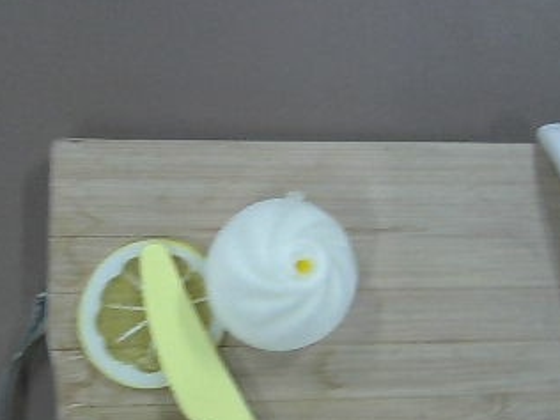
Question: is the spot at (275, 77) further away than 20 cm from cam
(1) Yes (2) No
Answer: 1

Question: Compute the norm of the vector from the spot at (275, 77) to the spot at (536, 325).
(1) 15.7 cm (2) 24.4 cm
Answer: 1

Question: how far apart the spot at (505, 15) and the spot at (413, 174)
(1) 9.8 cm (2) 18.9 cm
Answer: 1

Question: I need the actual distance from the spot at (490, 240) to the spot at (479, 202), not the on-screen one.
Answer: 1.7 cm.

